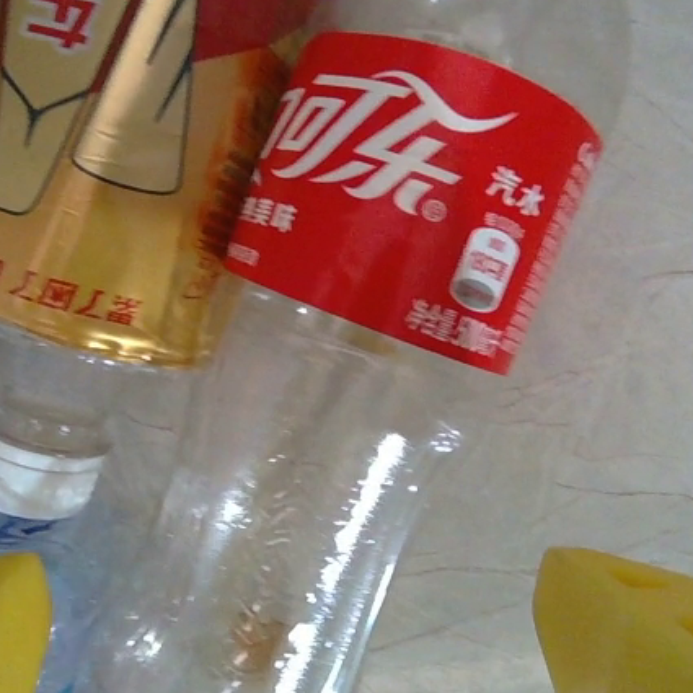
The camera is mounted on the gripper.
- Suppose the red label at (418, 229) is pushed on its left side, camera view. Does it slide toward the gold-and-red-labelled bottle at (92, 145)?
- No
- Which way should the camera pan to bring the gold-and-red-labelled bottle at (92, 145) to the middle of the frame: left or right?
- Left
